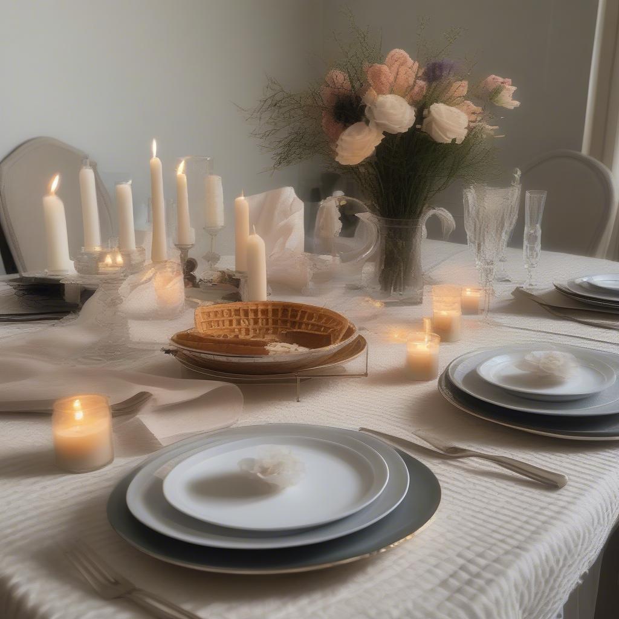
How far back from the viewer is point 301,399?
817 mm

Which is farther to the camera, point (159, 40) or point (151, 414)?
point (159, 40)

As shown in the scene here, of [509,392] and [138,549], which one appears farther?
[509,392]

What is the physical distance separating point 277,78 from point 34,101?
4.35 feet

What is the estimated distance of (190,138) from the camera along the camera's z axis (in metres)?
3.12

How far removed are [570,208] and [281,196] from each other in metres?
1.12

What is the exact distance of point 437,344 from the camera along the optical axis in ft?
2.93

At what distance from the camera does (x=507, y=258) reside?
175 centimetres

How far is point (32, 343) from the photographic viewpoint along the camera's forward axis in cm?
97

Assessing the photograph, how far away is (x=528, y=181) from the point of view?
8.29ft

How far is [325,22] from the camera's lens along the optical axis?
145 inches

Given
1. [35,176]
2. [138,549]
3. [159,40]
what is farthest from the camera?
[159,40]

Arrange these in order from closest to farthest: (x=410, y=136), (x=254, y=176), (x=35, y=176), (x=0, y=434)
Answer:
(x=0, y=434) → (x=410, y=136) → (x=35, y=176) → (x=254, y=176)

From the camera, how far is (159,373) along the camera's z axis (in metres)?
0.90

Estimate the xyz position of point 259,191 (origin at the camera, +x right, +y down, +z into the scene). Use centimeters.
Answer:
(-26, -61, 350)

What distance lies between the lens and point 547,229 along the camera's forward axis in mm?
2443

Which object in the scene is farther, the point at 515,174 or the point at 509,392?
the point at 515,174

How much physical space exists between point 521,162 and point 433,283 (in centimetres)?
179

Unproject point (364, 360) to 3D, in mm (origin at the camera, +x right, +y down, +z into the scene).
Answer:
(77, 72, 955)

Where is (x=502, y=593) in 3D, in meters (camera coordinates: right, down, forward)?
(0.13, 0.19, 0.46)

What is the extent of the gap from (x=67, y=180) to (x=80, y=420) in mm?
2076

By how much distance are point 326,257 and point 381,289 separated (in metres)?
0.14

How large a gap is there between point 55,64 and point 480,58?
1798mm
